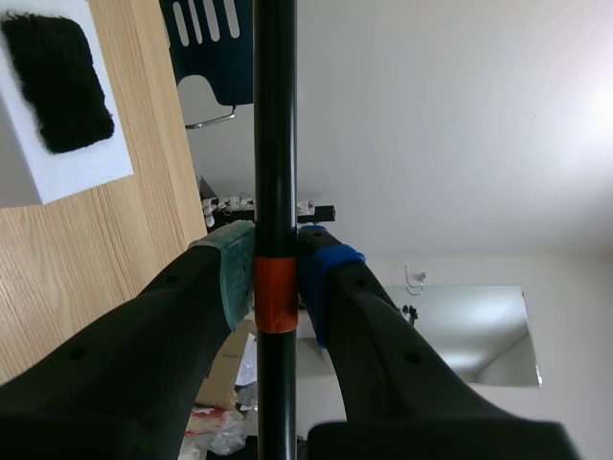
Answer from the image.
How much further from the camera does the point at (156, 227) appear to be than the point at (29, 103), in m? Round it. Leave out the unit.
0.3

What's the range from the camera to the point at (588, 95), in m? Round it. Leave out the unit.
1.4

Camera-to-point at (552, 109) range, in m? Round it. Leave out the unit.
1.4

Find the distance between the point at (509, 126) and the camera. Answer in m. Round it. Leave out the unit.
1.5

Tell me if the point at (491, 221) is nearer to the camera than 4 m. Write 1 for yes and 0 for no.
1

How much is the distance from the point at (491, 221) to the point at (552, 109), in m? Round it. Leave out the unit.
0.8

